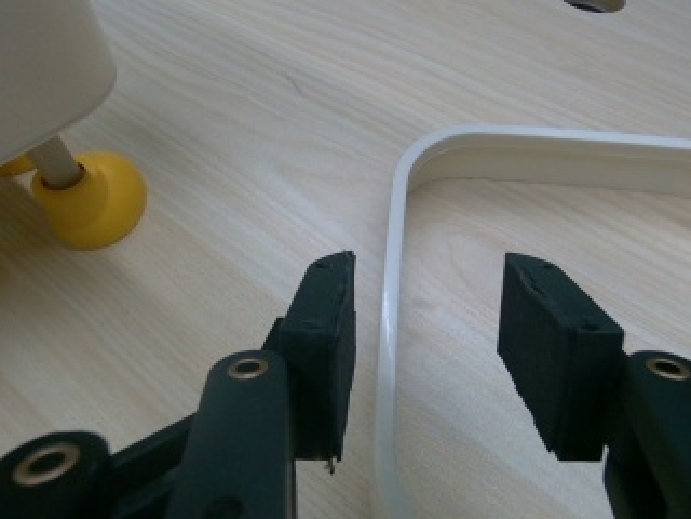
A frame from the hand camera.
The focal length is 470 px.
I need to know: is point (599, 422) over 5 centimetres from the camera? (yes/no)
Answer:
Yes
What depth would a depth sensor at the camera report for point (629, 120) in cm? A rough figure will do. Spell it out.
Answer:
Twenty-five centimetres
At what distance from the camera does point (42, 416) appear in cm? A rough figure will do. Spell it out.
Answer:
Seventeen centimetres
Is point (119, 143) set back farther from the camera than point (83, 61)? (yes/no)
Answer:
Yes
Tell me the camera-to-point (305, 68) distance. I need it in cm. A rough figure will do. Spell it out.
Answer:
Twenty-eight centimetres
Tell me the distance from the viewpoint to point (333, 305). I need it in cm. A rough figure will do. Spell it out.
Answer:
Eight centimetres
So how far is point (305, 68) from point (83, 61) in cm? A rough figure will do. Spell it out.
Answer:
Sixteen centimetres
